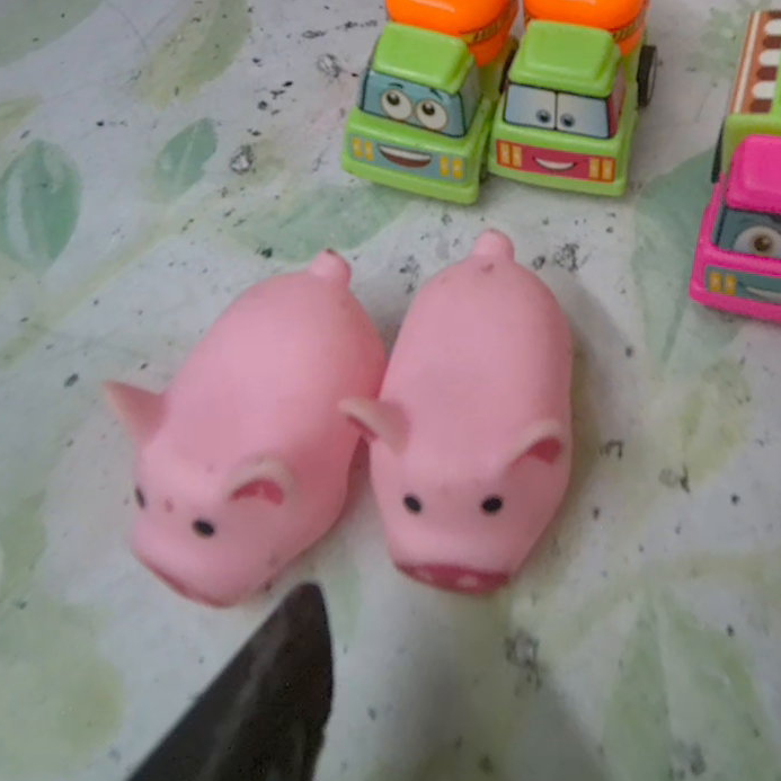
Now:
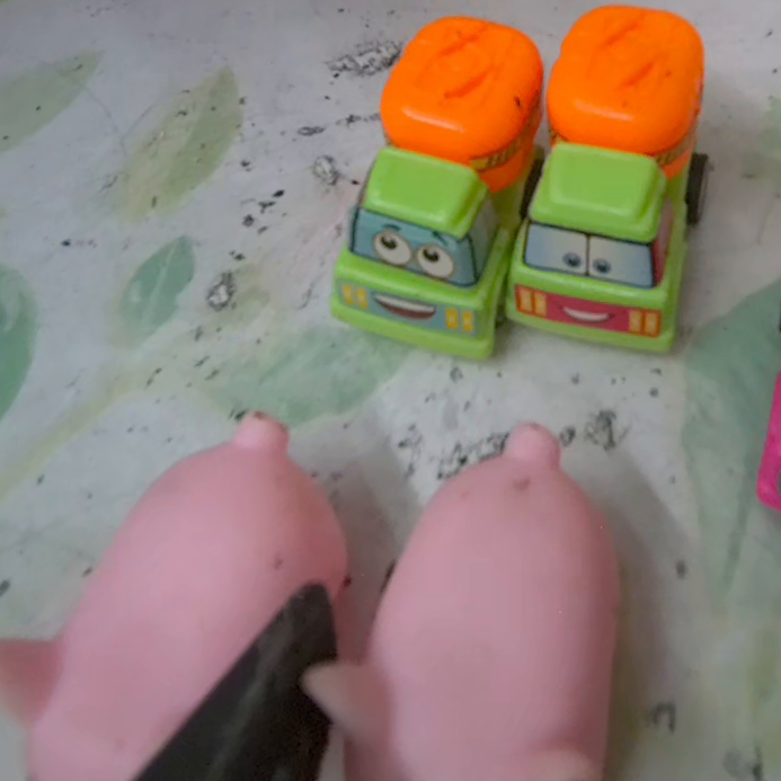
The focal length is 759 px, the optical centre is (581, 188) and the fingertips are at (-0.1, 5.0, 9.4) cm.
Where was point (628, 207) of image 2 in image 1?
[589, 69]
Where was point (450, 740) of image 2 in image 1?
[452, 435]
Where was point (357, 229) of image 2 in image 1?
[367, 89]
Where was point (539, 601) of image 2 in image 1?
[519, 338]
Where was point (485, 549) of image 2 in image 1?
[464, 311]
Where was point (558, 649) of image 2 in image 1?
[533, 368]
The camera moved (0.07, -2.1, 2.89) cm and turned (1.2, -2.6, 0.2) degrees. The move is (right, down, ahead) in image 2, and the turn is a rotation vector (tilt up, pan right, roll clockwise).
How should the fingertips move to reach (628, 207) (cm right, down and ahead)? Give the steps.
Match in image 1: (589, 69)
Lens distortion: small, but non-square pixels can throw off triangulation
Estimated depth ~ 11.6 cm
Right of the camera = (x - centre x) * depth / focal length = (628 - 581) * 11.6 / 759 = 0.7 cm
Down from the camera = (y - centre y) * depth / focal length = (207 - 188) * 11.6 / 759 = 0.3 cm
From the fingertips = (right, down, depth) - fingertips = (0.7, 0.3, 11.6) - (-0.1, 5.0, 9.4) = (0.8, -4.7, 2.2) cm
Is that point where the fingertips would close? no
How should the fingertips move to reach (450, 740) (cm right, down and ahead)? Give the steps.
Match in image 1: (452, 435)
Lens distortion: small
Corrected for the turn = (452, 435) rotated by (-1.2, 2.6, -0.2) degrees = (487, 451)
Disparity in y = 451 - 740 = -289 px
Pixels from centre = 451 - 188 = 263 px
Depth = (focal length * move down - pixels from centre * move ahead) / disparity = (759 * (-2.1) - 263 * 2.89) / (-289) = (-1593.9 - 760.07) / (-289) = -2353.97 / (-289) = 8.1 cm
Right of the camera ~ -1.4 cm
Down from the camera ~ 5.5 cm
From the fingertips = (right, down, depth) - fingertips = (-1.4, 5.5, 8.1) - (-0.1, 5.0, 9.4) = (-1.3, 0.5, -1.3) cm
Is that point where the fingertips would close? yes
